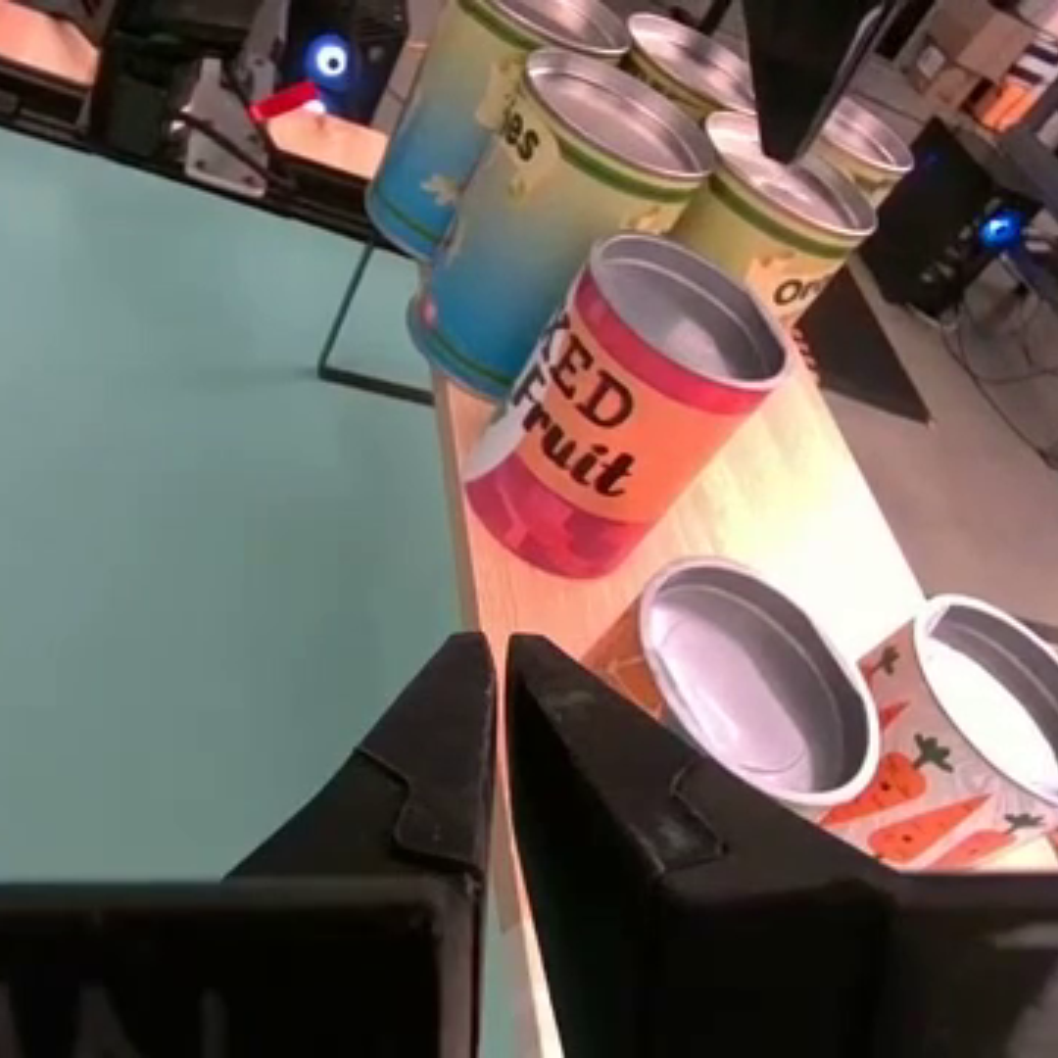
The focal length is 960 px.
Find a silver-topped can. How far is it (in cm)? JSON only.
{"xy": [598, 163], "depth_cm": 27.7}
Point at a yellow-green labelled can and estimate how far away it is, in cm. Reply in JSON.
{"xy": [774, 221], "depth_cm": 29.8}
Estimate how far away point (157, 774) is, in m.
0.357
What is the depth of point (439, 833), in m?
0.063
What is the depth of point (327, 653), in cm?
42.3
